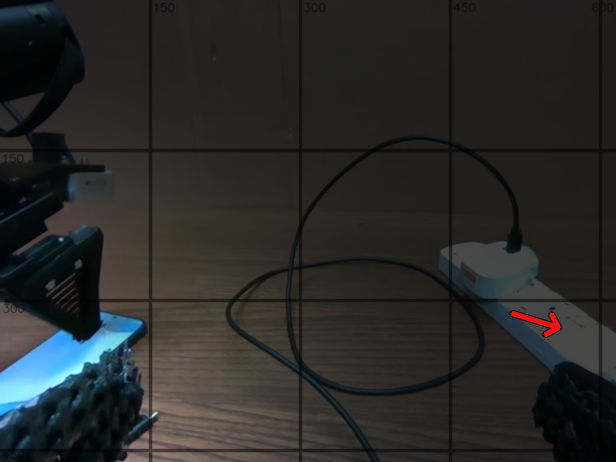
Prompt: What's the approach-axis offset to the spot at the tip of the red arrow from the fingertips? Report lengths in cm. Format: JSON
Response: {"estimate_cm": 20.4}

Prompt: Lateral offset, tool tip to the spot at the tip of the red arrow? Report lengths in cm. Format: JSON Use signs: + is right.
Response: {"right_cm": 17.0}

